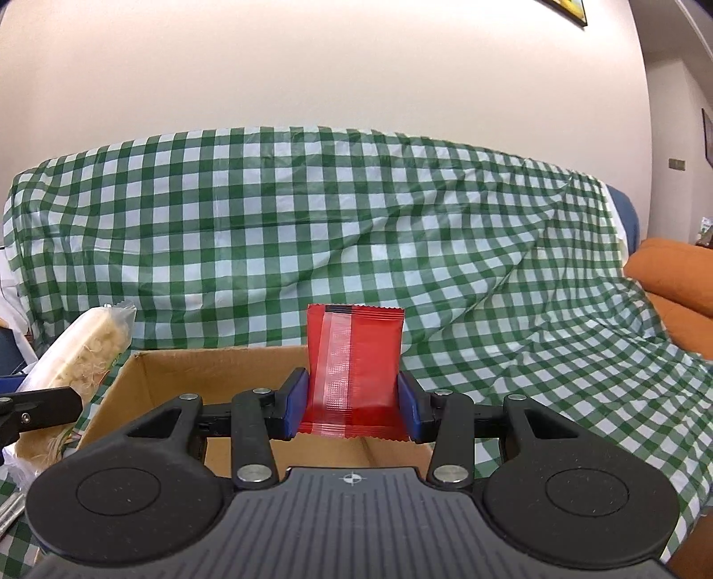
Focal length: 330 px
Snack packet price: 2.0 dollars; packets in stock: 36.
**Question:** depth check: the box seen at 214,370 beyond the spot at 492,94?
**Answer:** no

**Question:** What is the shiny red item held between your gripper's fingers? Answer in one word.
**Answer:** Packet

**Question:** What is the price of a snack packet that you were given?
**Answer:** The snack packet price is 2.0 dollars.

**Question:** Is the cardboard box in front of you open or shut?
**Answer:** The cardboard box is open at the top.

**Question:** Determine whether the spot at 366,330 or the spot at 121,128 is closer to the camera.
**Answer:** spot at 366,330

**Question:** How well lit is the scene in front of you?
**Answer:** Bright and evenly lit

